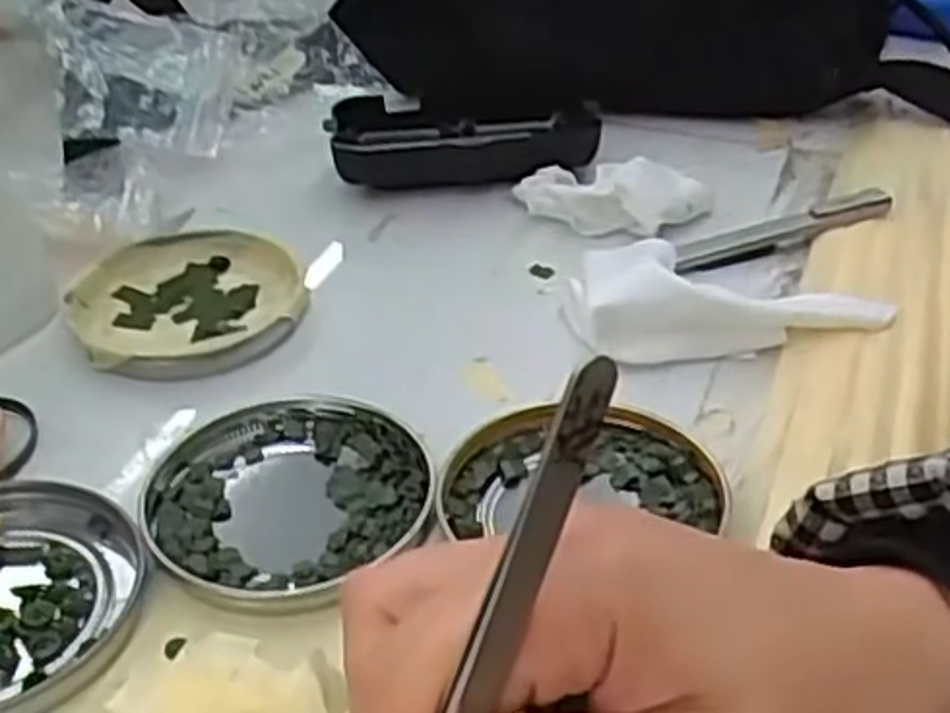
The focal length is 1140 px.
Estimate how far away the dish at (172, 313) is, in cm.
39.9
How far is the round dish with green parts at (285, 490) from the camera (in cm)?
32.3
